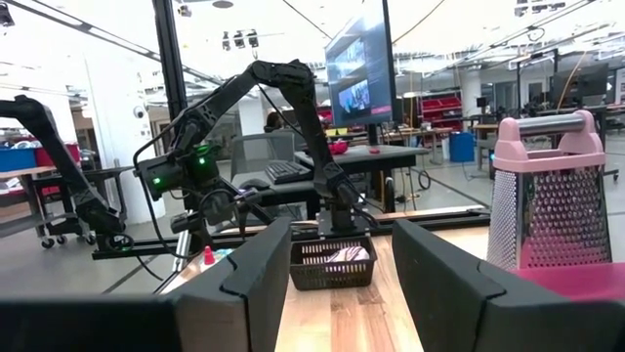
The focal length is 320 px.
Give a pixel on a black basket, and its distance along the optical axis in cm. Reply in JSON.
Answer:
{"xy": [332, 264], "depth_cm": 52.3}

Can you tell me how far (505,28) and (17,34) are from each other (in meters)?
6.420

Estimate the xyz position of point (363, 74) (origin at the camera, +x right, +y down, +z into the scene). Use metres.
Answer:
(0.194, -0.389, 1.198)

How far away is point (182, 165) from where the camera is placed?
0.583 meters

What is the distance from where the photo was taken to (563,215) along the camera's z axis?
1.321 feet

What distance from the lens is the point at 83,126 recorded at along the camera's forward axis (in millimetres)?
3810

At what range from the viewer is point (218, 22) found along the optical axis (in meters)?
4.547

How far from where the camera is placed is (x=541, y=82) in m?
4.965

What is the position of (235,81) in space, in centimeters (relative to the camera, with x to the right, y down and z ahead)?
(-15.0, -18.7, 61.7)

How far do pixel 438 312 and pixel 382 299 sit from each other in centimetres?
45.7

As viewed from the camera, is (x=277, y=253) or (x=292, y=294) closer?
(x=277, y=253)

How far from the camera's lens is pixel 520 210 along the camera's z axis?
0.414m

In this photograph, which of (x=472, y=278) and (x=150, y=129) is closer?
(x=472, y=278)

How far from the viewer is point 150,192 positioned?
0.559 m

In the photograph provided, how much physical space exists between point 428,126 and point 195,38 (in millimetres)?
3778

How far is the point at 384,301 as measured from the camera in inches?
19.19

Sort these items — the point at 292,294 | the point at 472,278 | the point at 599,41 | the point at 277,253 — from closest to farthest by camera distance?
the point at 472,278 → the point at 277,253 → the point at 292,294 → the point at 599,41

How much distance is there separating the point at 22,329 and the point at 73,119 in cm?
477.6
